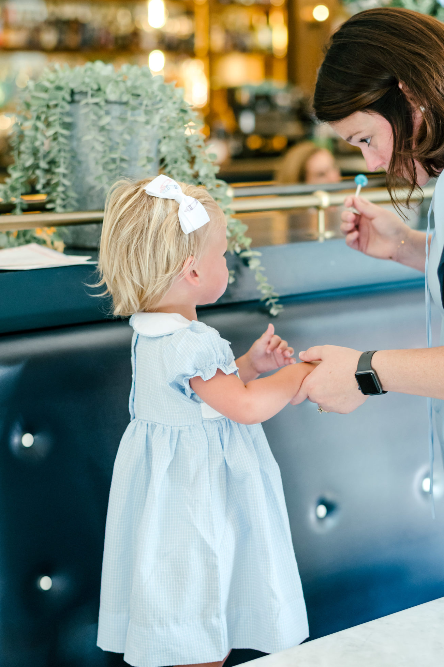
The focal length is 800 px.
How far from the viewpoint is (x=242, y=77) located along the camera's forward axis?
5781 mm

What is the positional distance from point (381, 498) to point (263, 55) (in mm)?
4894

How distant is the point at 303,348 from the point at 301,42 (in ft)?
16.2

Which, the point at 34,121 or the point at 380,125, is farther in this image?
the point at 34,121

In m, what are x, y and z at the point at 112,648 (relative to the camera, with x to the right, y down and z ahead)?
(-0.16, 0.47, 1.20)

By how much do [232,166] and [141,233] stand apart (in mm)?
4447

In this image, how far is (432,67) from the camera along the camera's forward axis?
0.99 m

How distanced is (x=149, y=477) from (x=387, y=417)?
22.6 inches

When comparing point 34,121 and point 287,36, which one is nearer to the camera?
point 34,121

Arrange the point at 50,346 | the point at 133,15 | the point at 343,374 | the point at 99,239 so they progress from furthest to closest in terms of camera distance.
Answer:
the point at 133,15, the point at 99,239, the point at 50,346, the point at 343,374

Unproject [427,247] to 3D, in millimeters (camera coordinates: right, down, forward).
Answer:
(284, -119, 1094)

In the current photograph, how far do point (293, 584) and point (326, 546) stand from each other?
283 millimetres

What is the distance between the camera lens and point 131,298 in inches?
45.7

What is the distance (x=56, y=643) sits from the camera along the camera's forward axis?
1.25m

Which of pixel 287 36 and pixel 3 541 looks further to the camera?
pixel 287 36

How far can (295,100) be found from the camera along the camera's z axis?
226 inches

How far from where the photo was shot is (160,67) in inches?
212

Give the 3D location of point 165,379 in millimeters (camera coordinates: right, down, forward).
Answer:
(-80, 64, 1130)

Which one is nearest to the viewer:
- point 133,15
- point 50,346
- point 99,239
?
point 50,346

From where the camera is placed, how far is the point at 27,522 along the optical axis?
3.99 ft

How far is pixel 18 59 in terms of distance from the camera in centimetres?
499

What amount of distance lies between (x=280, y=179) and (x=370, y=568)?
2332 mm

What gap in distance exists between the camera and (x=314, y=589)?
1470 millimetres
